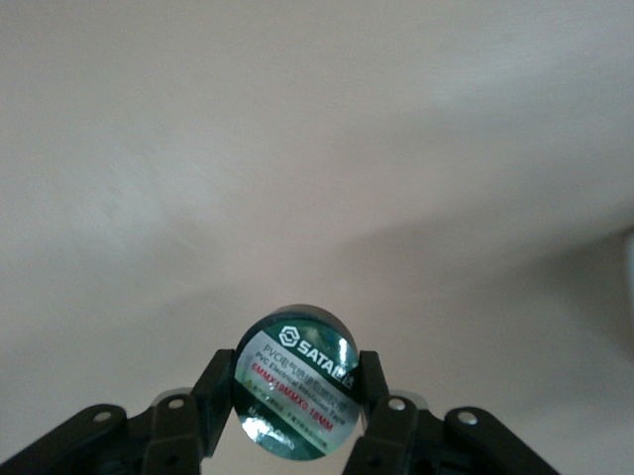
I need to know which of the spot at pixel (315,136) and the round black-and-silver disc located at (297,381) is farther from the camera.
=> spot at pixel (315,136)
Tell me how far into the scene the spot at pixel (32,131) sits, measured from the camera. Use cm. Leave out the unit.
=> 27.5
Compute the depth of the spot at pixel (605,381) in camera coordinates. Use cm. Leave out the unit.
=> 30.8
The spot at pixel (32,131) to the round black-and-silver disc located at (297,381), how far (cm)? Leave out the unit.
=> 27.6
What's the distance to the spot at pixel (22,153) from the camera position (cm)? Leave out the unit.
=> 27.9
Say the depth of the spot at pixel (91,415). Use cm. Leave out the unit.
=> 10.6
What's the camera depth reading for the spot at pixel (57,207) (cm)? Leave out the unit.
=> 28.6
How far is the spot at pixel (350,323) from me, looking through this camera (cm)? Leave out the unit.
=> 30.1
